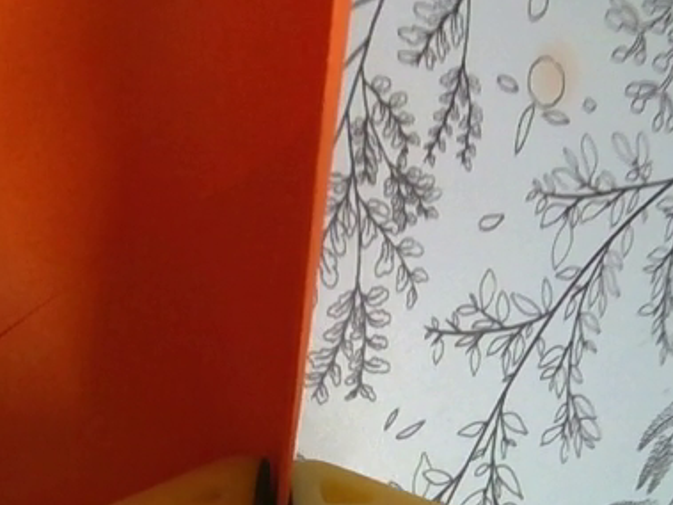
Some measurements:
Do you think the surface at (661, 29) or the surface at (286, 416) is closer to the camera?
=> the surface at (286, 416)
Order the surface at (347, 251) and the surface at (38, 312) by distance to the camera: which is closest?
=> the surface at (38, 312)
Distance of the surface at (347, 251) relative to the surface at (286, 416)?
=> approx. 27 mm
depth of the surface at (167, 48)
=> approx. 88 mm
